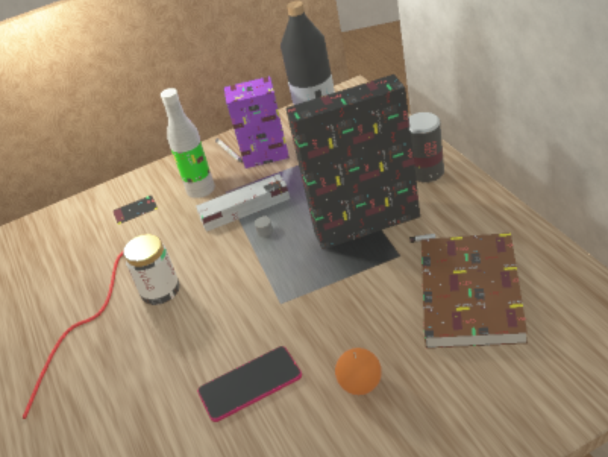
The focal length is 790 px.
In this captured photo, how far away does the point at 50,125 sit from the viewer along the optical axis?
65.74 inches

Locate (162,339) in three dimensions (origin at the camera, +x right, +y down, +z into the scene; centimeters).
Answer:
(-23.4, 18.3, 131.1)

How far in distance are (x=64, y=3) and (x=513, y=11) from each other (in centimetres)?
86.6

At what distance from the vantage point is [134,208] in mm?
1600

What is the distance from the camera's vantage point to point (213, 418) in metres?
1.161

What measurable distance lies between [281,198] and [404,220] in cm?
25.2

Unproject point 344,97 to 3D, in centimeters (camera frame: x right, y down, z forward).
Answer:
(6.6, -20.9, 125.3)

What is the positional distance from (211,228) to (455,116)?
63.9cm

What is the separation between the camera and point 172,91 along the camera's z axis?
1463 mm

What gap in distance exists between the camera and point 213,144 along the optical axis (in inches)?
67.98

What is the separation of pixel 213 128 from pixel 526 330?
961 millimetres

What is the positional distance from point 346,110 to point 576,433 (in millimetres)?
576

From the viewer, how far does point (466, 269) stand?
1270 mm

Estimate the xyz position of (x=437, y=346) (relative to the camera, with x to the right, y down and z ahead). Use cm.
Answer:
(20.1, 17.8, 119.3)

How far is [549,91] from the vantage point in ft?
4.616

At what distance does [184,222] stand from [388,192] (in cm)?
42.2

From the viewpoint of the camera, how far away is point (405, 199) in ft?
4.547

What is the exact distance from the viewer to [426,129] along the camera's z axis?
4.635 ft
